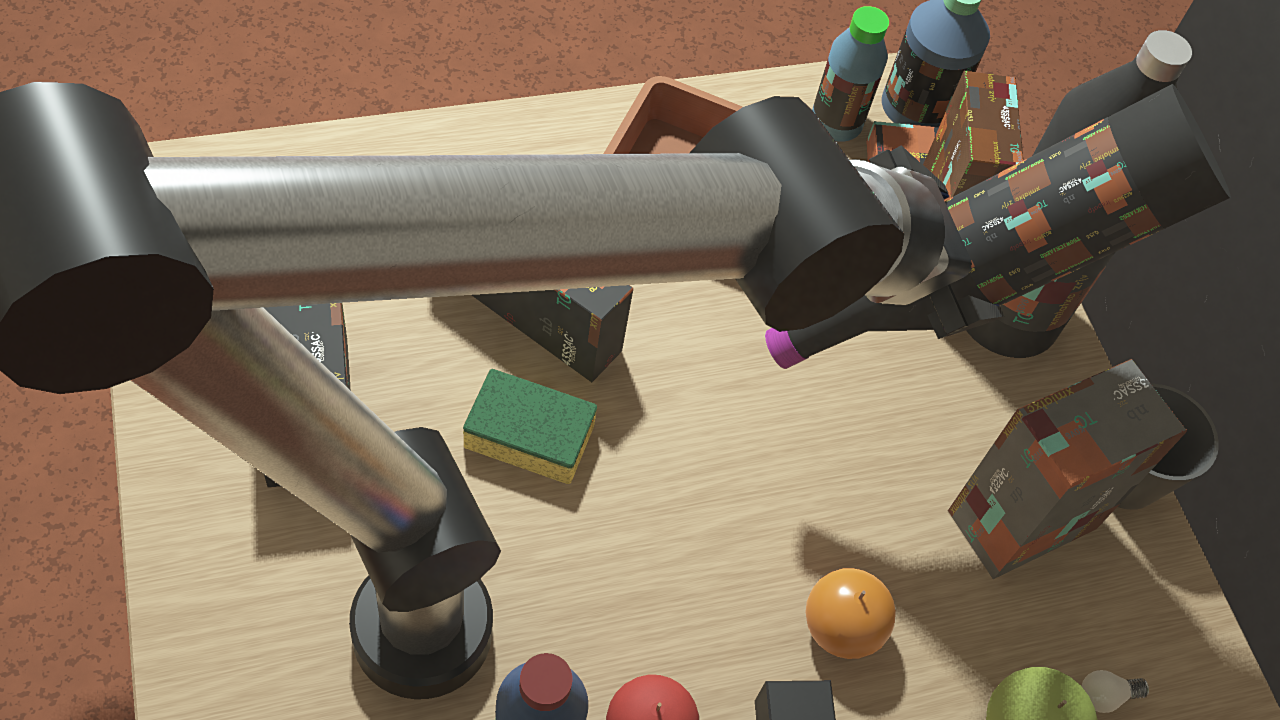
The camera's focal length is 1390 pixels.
The distance between the camera and the bulb located at [1112, 690] comes out to 96 cm.
Between the bottle located at [1053, 216] and the sponge located at [529, 426], the more distant from the lens is the sponge.
Of the surface at [903, 161] and the surface at [1004, 457], the one farther from the camera is the surface at [1004, 457].
The surface at [806, 632] lies at roughly 99 cm from the camera.
Looking through the camera, the surface at [397, 57] is about 210 cm away.
